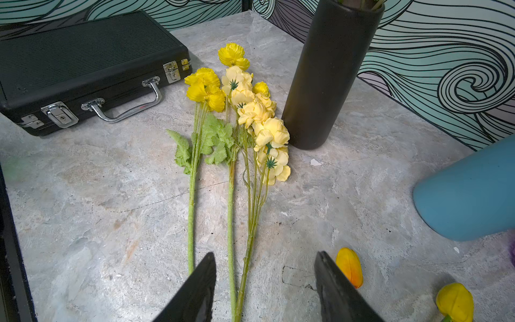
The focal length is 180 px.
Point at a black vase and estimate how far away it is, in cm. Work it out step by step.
Location: (329, 83)
Endpoints: (299, 58), (353, 80)
Apparent span = √((353 - 299)² + (80 - 58)²) = 58 px
Real span ≈ 8.1 cm
Distance = focal length × real span / apparent span = 180 × 8.1 / 58 = 25.1 cm
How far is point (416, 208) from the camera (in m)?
0.320
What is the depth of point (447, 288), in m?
0.240
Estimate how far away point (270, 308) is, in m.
0.223
